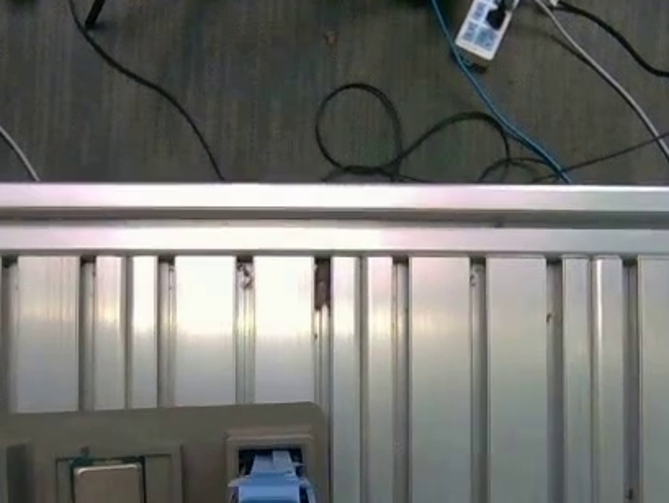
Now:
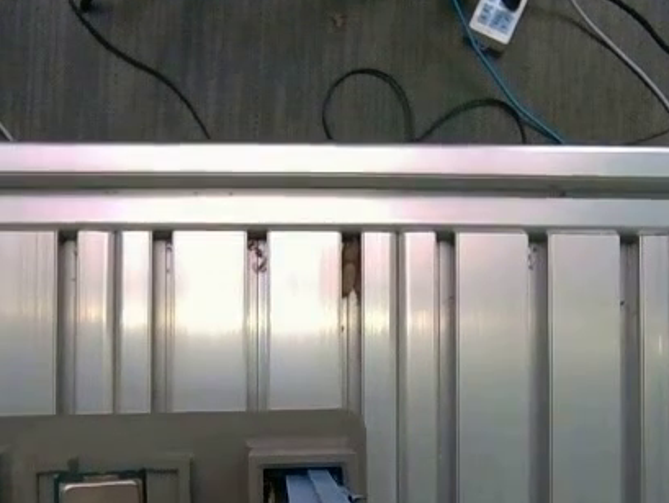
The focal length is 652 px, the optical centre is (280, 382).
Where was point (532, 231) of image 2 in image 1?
[474, 256]
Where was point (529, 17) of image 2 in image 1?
[512, 34]
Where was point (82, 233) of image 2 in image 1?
[100, 258]
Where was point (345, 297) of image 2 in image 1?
[318, 310]
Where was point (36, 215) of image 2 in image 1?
[61, 242]
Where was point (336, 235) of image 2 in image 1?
[310, 259]
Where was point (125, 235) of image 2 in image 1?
[135, 259]
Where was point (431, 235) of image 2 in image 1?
[388, 259]
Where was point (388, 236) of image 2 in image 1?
[353, 260]
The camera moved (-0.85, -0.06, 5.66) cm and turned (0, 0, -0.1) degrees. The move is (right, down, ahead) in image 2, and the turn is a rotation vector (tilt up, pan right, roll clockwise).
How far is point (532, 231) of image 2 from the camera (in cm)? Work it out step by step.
Match in image 1: (474, 256)
Lens distortion: small
With the camera's turn undone = (474, 256) rotated by (0, 0, 0.1) degrees = (474, 256)
Disparity in x = 474 - 532 = -58 px
Pixels from centre = 474 - 280 = 194 px
Depth = (focal length * move right - pixels from centre * move ahead) / disparity = (652 * (-0.85) - 194 * 5.66) / (-58) = (-554.2 - 1098.04) / (-58) = -1652.24 / (-58) = 28.5 cm
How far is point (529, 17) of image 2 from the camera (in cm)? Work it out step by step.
Match in image 1: (512, 34)
Lens distortion: small
With the camera's turn undone = (512, 34) rotated by (0, 0, 0.1) degrees = (513, 34)
Disparity in y = 34 - 17 = 17 px
Pixels from centre = 34 - 382 = -348 px
Depth = (focal length * move down - pixels from centre * move ahead) / disparity = (652 * (-0.06) - (-348) * 5.66) / 17 = (-39.12 - (-1969.68)) / 17 = 1930.56 / 17 = 113.6 cm
